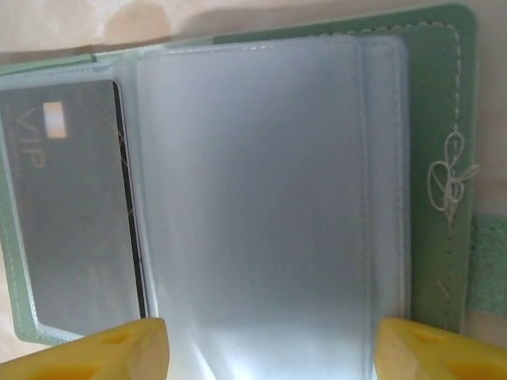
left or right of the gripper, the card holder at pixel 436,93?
Right.
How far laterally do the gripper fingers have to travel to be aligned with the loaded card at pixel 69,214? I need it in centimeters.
Left 6.6 centimeters.
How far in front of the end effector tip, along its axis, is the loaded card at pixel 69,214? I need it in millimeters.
43 millimeters.
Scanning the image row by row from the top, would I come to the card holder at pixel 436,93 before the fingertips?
Yes.
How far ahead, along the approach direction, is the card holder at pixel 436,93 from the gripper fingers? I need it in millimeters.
12 millimeters.
